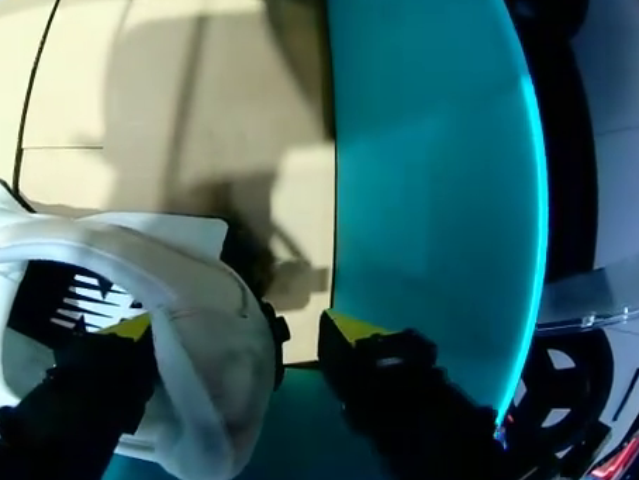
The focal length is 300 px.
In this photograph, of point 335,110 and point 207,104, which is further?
point 335,110

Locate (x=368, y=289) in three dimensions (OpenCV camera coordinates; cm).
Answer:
(2.6, 2.6, 15.4)

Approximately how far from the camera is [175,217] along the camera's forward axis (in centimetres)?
14.1

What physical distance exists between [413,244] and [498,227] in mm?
44

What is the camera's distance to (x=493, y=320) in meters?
0.081

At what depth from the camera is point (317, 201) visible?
0.184 m

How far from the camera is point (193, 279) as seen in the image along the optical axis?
0.276ft

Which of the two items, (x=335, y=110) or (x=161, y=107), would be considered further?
(x=335, y=110)

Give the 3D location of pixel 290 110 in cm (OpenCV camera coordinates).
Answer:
(-1.6, -8.0, 17.3)

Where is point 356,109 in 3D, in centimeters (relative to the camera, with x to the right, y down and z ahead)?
(2.4, -7.3, 15.7)

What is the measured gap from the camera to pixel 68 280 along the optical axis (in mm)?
98

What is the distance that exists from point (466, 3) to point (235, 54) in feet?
0.466

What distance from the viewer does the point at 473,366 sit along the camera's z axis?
0.086 metres

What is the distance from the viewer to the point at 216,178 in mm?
160

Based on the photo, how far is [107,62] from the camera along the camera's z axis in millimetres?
126

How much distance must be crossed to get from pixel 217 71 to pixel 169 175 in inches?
2.83

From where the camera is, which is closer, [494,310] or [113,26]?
[494,310]

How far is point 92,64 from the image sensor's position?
0.398ft

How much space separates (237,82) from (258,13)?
0.060 metres

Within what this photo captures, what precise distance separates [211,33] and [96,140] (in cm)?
10.2

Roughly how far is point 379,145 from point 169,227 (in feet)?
0.371
